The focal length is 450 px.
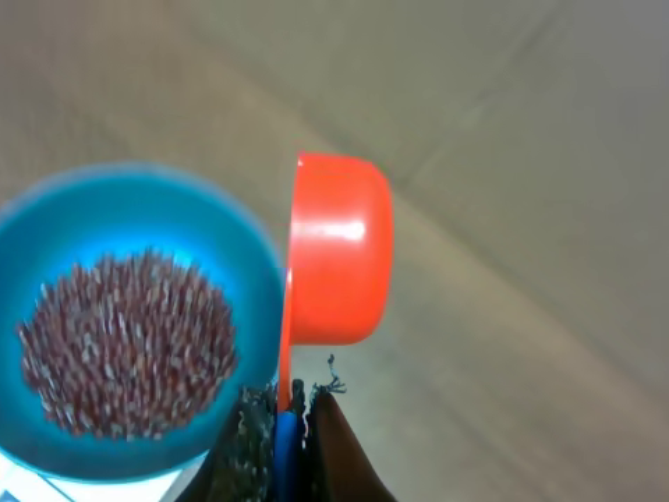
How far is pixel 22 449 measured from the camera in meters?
0.19

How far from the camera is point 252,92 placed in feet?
1.49

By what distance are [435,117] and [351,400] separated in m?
0.25

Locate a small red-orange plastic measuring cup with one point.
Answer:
(339,251)

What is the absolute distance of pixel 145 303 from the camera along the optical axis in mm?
273

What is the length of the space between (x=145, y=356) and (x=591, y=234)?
1.213 ft

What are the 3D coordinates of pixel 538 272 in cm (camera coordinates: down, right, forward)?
(2.1, 20.0, 45.9)

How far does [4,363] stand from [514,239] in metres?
0.42

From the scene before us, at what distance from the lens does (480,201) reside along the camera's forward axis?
1.444ft

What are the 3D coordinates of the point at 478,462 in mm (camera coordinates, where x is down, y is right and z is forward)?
(167, 113, 366)

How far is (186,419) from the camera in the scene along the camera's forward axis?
0.26 m

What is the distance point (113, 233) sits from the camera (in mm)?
285

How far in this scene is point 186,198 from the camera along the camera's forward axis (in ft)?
0.90

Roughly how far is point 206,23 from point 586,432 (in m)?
0.54

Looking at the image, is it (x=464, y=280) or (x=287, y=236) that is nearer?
(x=287, y=236)

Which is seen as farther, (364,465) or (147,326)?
(147,326)

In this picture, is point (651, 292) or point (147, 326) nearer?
point (147, 326)

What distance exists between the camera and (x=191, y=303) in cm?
28.4
